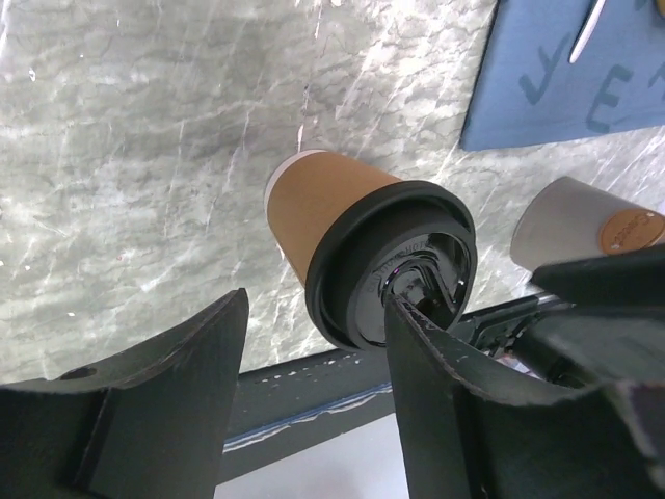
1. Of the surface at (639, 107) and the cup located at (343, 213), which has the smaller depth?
The cup located at (343, 213)
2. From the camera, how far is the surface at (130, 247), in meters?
0.219 m
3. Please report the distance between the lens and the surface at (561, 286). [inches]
8.4 in
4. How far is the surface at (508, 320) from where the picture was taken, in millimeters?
490 mm
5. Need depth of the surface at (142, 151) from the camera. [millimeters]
197 mm
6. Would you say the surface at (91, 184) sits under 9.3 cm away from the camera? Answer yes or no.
No
